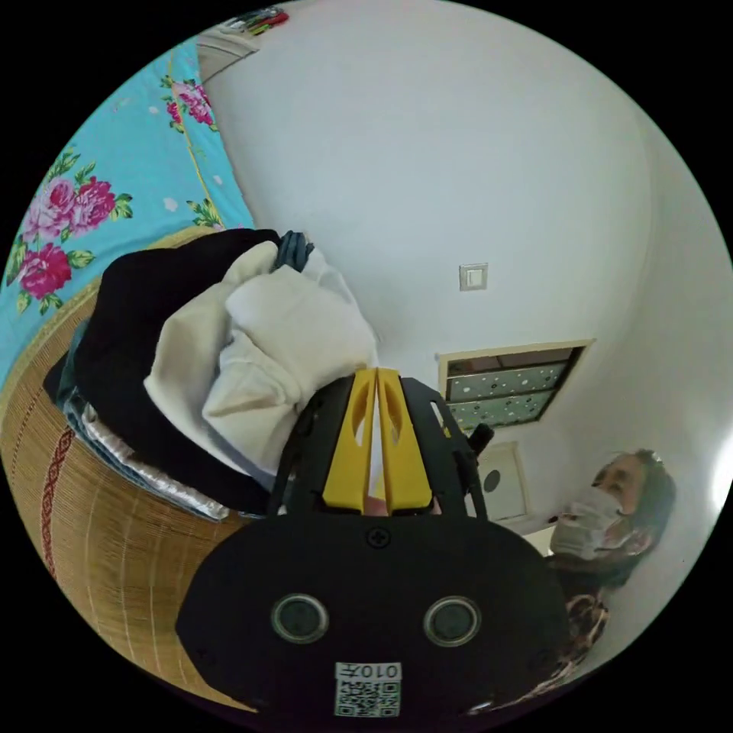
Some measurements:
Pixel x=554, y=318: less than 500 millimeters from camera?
No.
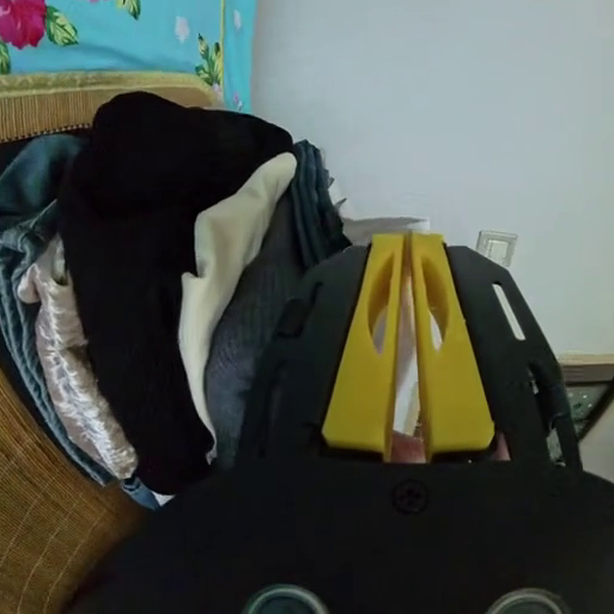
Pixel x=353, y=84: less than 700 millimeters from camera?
No.
